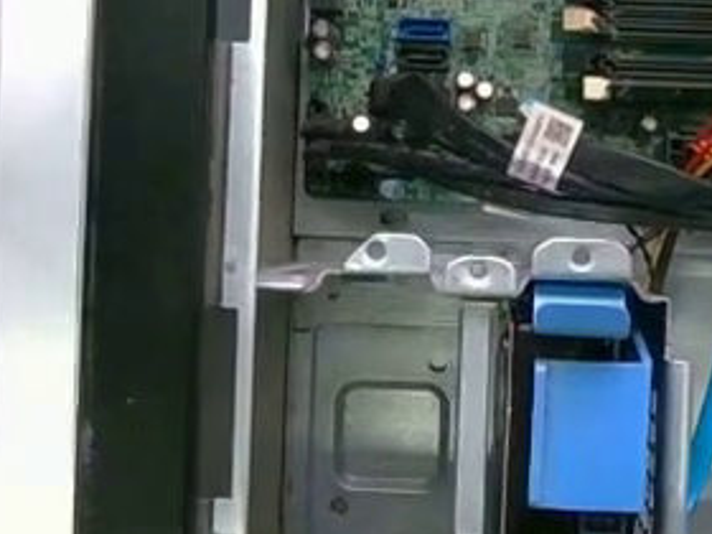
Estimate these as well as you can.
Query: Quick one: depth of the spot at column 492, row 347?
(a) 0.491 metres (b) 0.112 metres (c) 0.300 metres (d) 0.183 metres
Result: (d) 0.183 metres
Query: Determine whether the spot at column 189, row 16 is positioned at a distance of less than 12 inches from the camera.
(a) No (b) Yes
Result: (b) Yes
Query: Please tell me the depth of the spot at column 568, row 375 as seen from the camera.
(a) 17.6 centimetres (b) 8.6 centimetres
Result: (a) 17.6 centimetres
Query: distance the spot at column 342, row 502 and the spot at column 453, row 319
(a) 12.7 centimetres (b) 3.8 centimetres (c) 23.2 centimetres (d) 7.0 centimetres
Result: (d) 7.0 centimetres
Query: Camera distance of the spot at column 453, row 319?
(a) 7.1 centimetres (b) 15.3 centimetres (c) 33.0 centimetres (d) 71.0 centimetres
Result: (c) 33.0 centimetres
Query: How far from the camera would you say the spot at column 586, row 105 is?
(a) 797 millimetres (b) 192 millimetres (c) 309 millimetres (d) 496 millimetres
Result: (c) 309 millimetres
